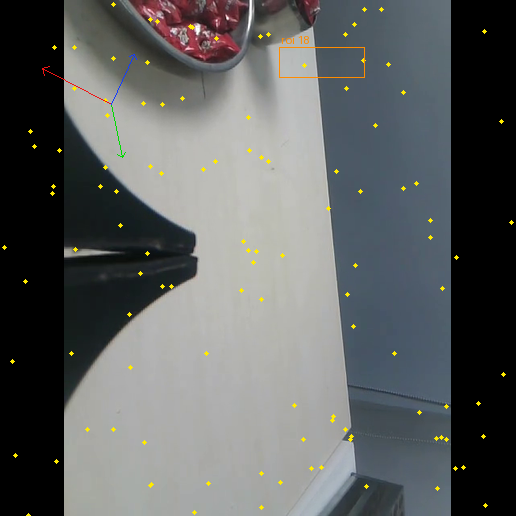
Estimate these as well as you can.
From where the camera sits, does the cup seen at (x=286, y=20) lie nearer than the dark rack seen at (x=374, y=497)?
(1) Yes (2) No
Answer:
1
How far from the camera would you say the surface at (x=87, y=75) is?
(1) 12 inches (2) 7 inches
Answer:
1
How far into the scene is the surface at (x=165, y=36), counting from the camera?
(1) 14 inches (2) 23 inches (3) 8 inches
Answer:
1
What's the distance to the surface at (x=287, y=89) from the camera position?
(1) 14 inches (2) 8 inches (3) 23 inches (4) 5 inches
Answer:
3
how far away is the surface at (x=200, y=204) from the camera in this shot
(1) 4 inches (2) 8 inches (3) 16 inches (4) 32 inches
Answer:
3
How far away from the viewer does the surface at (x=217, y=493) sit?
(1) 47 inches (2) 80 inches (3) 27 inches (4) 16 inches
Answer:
4
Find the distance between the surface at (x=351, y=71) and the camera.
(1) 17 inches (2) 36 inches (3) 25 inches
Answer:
2
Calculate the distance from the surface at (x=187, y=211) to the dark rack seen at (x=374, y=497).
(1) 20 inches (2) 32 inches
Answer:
1
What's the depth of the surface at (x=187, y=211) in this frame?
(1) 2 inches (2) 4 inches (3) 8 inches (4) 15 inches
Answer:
4
